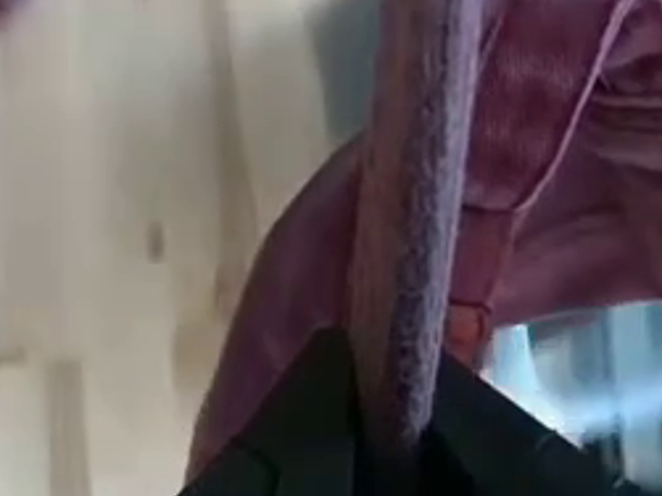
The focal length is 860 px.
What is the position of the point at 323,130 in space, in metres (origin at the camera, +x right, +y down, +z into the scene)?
(-0.005, -0.067, 0.486)

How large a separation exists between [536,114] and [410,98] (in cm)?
5.7

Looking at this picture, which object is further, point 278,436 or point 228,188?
point 228,188

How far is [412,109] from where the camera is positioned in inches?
2.96

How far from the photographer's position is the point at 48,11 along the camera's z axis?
410 millimetres

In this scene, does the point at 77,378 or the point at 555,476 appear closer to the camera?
the point at 555,476

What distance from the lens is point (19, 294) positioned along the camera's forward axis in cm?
39.2

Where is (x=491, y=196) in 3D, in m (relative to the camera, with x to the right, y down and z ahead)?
(0.023, -0.008, 0.126)

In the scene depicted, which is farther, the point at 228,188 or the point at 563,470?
the point at 228,188

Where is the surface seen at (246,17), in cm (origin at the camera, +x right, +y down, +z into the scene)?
(-4.7, -12.7, 46.7)

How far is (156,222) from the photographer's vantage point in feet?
1.410

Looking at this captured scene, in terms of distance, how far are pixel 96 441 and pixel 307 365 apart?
34.2 centimetres

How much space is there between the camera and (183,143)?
17.36 inches

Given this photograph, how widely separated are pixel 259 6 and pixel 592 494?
0.438 metres

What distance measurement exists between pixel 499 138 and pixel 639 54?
0.027 metres

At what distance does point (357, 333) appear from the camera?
91 millimetres

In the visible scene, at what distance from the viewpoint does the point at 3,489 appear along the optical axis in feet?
1.254

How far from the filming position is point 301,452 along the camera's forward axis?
0.232 ft

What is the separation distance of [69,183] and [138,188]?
0.112ft

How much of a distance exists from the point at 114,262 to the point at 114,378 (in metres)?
0.056

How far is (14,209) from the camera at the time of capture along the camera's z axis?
394 mm
